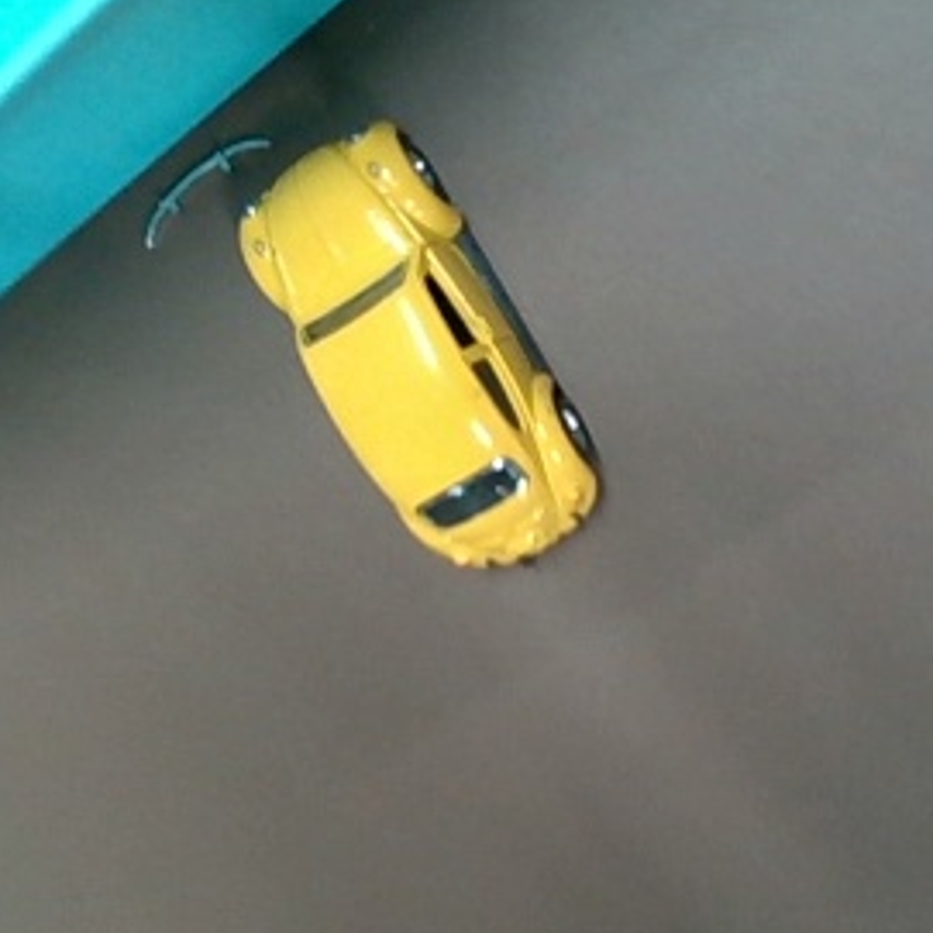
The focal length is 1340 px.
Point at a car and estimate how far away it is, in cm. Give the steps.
Location: (421, 352)
Edges: (300, 156), (537, 555)
Span in the image = √((537 - 300)² + (555 - 156)²) = 464 px
Actual span ≈ 10.5 cm
Depth = focal length × actual span / span in the image = 1340 × 10.5 / 464 = 30.3 cm
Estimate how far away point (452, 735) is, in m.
0.357
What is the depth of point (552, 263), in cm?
32.0
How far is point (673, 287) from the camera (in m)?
0.316
